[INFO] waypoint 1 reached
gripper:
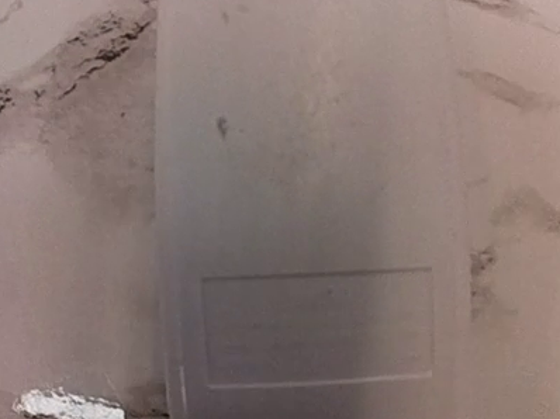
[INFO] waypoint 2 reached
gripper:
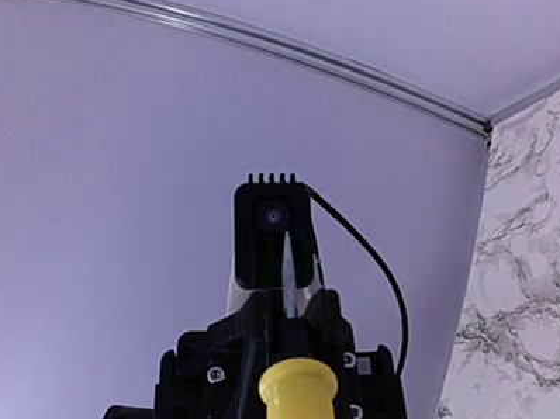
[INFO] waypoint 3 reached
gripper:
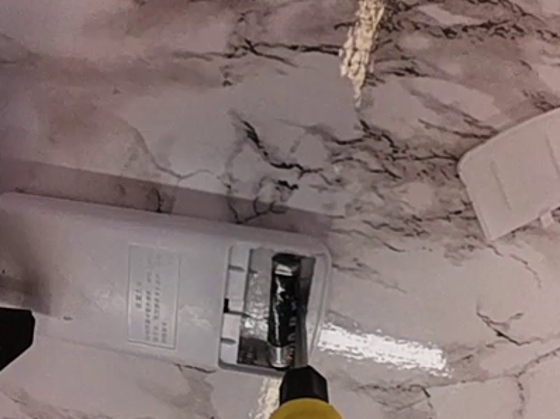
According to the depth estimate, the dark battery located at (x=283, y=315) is 15.9 cm from the camera.
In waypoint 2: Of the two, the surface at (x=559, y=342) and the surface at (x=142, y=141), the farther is the surface at (x=142, y=141).
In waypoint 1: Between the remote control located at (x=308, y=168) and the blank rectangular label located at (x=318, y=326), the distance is 2.5 cm.
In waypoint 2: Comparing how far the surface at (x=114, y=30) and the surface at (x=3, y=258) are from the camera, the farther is the surface at (x=114, y=30).
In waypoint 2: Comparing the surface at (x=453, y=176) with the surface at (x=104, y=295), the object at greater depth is the surface at (x=453, y=176).
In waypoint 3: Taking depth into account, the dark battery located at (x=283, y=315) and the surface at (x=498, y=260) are 8.2 cm apart.
